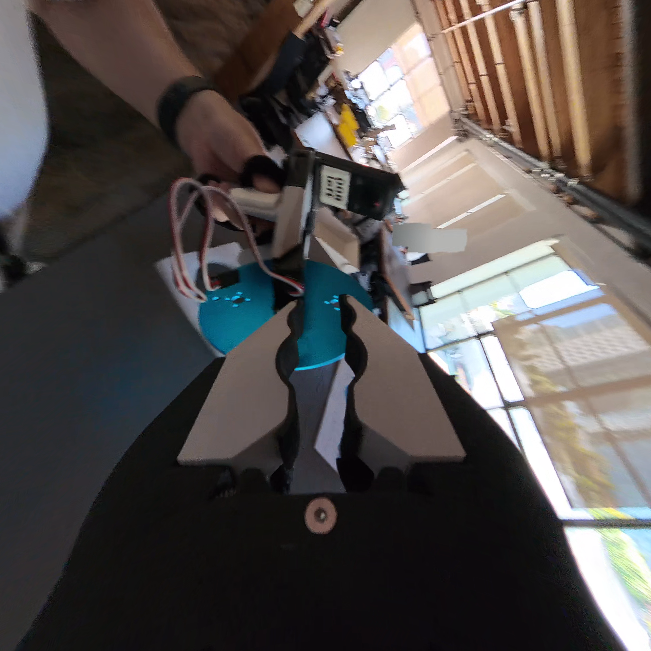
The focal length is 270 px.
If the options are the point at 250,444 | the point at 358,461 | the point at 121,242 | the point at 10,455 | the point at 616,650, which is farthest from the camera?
the point at 358,461

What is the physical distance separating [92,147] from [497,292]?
17.268 ft

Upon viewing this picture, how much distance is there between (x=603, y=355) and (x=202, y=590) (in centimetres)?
440.0

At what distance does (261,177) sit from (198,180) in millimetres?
84

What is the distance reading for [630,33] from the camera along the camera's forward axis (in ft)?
7.102

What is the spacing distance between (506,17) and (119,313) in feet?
20.877

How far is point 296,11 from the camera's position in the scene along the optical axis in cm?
237.6

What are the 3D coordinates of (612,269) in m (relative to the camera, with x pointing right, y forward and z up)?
(3.614, 3.443, 0.703)

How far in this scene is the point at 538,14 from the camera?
3.191m

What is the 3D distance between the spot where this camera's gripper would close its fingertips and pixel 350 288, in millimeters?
59

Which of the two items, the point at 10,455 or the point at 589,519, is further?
the point at 589,519

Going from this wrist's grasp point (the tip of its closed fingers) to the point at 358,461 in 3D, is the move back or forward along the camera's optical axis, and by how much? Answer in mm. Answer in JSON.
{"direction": "forward", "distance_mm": 241}

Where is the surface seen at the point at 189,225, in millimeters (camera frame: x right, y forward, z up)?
(-151, 304, 111)

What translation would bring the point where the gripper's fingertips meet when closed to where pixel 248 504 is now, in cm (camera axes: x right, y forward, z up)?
(-1.3, -10.1, -4.7)

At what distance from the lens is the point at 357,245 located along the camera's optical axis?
1647 millimetres

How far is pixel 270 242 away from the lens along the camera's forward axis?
0.255 metres

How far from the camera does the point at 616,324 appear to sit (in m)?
3.189

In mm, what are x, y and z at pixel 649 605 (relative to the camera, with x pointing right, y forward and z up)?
(2385, 2009, -2059)

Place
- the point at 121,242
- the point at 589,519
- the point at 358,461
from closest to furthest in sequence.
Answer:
the point at 121,242 < the point at 358,461 < the point at 589,519

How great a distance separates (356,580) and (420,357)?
65 mm

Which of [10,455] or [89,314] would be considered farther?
[89,314]

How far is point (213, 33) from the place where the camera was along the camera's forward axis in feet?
10.391

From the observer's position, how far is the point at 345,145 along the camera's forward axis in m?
3.460

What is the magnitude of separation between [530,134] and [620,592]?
610.5 cm

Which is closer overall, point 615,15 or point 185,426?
point 185,426

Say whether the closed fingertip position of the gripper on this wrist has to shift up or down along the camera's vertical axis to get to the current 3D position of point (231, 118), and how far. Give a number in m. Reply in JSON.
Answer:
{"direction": "up", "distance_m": 0.172}

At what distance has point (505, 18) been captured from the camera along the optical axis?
154.32 inches
